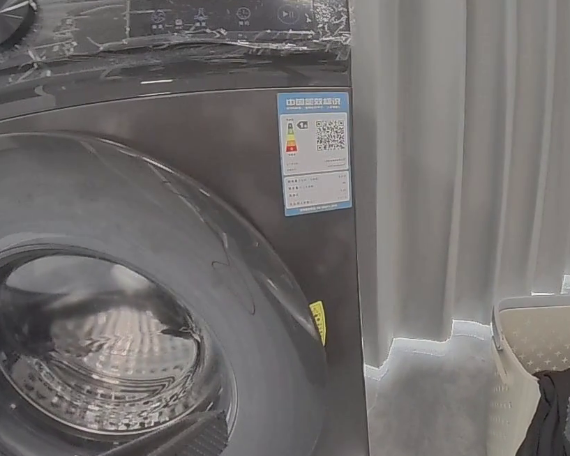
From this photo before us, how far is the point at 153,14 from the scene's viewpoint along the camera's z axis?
0.267 meters

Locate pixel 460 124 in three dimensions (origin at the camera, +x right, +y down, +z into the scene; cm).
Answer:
(42.3, -26.4, 80.8)

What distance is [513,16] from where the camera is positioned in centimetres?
75.8

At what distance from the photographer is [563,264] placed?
107.5cm

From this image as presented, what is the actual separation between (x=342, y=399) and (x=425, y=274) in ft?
2.135

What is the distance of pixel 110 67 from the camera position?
0.895 ft

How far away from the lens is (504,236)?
1022mm

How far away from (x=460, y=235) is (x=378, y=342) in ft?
1.321

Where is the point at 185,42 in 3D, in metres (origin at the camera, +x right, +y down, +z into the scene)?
(-0.083, -0.143, 0.273)

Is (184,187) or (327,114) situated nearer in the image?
(184,187)

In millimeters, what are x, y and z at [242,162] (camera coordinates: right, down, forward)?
(-38, -56, 318)

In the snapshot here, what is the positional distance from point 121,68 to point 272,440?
1.221ft

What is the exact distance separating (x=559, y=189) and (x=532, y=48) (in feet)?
1.638

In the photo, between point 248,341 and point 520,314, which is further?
point 520,314

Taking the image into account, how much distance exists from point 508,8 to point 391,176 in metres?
0.574

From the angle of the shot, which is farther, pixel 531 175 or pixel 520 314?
pixel 531 175

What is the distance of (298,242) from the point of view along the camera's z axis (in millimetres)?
348

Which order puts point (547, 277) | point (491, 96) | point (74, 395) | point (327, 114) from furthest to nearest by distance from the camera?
1. point (547, 277)
2. point (491, 96)
3. point (74, 395)
4. point (327, 114)

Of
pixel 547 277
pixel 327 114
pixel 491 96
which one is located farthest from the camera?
pixel 547 277

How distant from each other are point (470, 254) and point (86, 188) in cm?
101.7

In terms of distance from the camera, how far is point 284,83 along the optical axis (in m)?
0.306

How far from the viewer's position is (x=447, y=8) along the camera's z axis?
2.413ft

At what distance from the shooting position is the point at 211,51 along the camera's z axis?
0.282m
